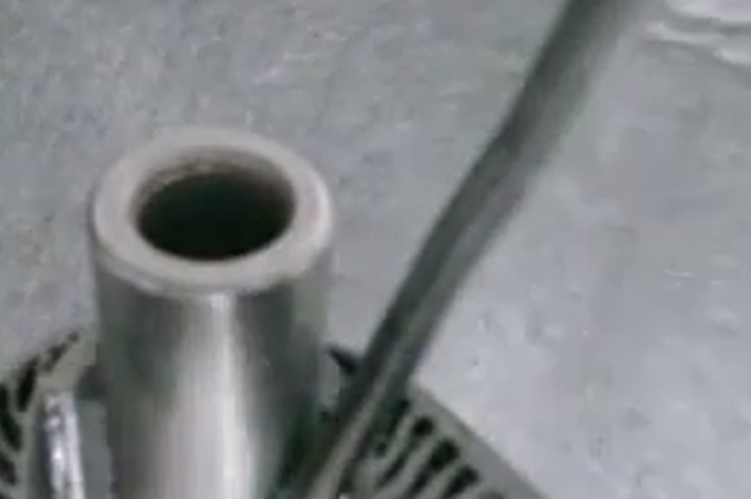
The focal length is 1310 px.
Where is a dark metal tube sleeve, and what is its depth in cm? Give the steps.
Position in the image: (210, 221)
Edge pixels: (100, 352), (323, 352)
Apparent size = 323 - 100 = 223 px
Real size ≈ 1.9 cm
Distance from the camera = focal length × real size / apparent size = 1310 × 1.9 / 223 = 11.2 cm
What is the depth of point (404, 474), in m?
0.110
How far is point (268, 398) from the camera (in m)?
0.113
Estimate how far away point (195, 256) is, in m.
0.120
